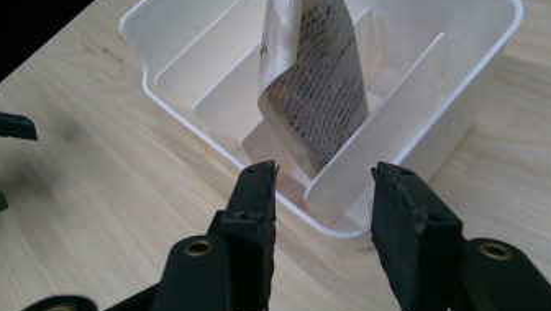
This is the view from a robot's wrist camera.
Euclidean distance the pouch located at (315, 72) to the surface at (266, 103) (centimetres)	4.0
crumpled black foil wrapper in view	Nope.
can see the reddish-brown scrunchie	Nope.
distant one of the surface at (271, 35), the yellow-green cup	Can't see any yellow-green cup.
